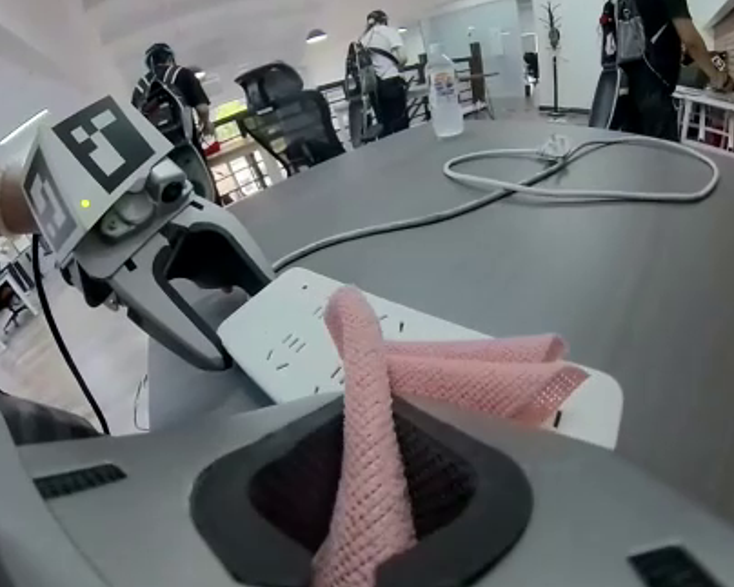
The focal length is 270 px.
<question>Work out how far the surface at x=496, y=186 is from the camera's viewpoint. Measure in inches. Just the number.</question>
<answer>11.5</answer>
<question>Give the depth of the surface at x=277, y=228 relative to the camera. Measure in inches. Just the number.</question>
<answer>14.5</answer>
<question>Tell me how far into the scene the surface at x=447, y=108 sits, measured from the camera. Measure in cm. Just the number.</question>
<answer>49.5</answer>
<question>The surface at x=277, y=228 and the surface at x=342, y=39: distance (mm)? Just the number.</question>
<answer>5927</answer>
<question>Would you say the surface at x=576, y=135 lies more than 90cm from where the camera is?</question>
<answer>No</answer>
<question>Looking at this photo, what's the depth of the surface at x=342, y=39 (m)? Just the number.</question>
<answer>3.893</answer>
